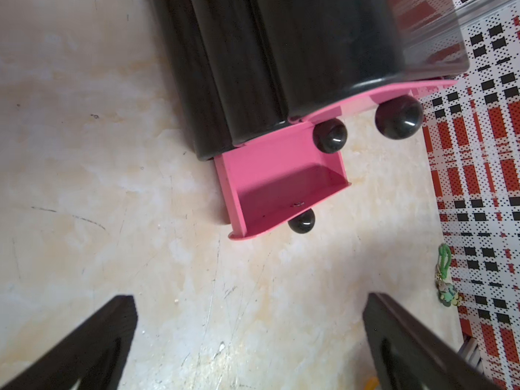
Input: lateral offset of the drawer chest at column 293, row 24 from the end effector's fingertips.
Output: Right: 2.2 centimetres
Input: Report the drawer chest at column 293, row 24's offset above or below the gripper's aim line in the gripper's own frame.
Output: Up: 9.1 centimetres
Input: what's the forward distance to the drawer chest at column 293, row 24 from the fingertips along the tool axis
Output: 7.2 centimetres
